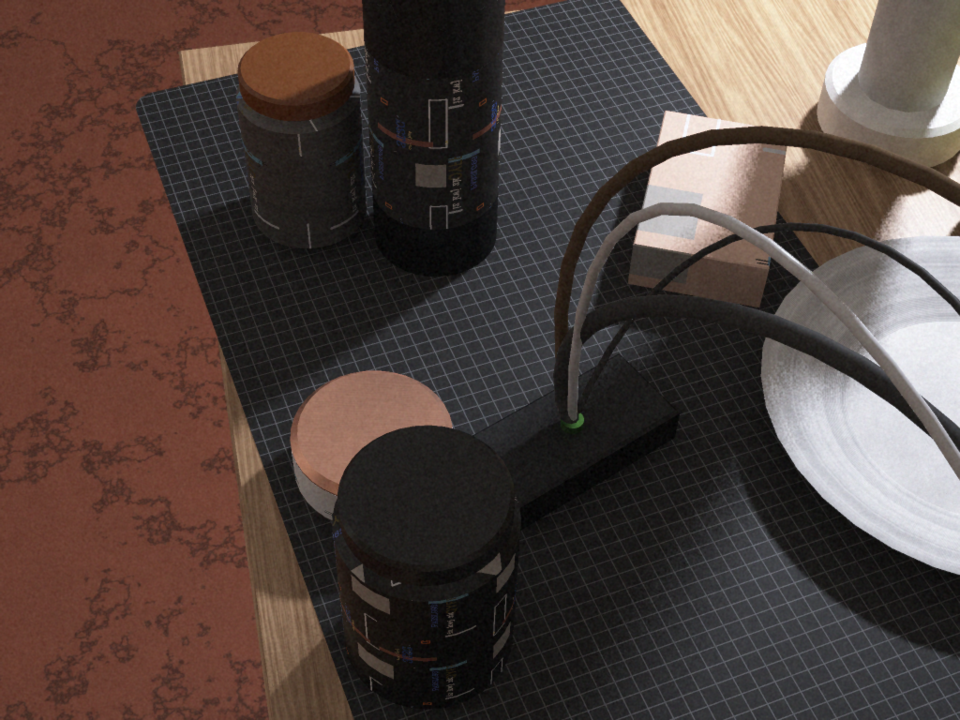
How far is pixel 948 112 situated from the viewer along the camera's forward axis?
91.5 centimetres

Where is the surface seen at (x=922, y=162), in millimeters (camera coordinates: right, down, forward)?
(287, -128, 921)

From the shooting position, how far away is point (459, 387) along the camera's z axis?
80.5 centimetres

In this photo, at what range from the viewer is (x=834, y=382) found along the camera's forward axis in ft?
2.635

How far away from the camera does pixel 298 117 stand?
0.791 meters

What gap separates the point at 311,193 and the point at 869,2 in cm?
47.3

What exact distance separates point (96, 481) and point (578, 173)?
1004 mm

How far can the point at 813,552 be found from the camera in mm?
738

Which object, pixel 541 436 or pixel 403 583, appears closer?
pixel 403 583

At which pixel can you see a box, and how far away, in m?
(719, 187), 0.866 m

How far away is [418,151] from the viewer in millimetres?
785

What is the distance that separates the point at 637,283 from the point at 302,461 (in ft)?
0.808

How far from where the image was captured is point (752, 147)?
890 mm

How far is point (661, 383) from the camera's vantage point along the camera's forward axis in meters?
0.809

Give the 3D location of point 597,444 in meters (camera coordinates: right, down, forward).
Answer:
(0.062, 0.045, 0.748)

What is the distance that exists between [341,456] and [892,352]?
32.8 cm

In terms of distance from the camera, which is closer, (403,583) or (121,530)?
(403,583)

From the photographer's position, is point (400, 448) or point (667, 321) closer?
point (400, 448)
